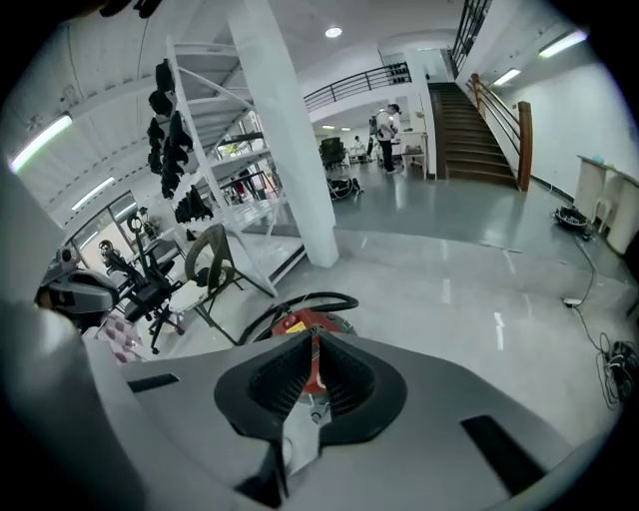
measured distance the surface at (343,204) to the surface at (432,178): 62.7 in.
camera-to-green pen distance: Green pen not visible.
straight-line distance the surface at (311,257) to the surface at (394,262): 28.4 in.
pixel of the white pillar: (291,130)
measured depth of the red vacuum cleaner: 18.3 in.
